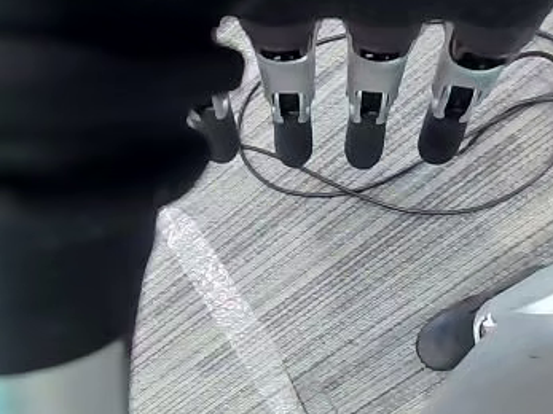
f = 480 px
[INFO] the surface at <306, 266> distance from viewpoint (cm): 62.9
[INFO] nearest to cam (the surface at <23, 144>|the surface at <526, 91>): surface at <23, 144>
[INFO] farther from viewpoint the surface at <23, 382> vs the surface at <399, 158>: surface at <399, 158>
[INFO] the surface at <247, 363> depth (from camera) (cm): 63.7
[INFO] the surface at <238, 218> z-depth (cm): 66.8
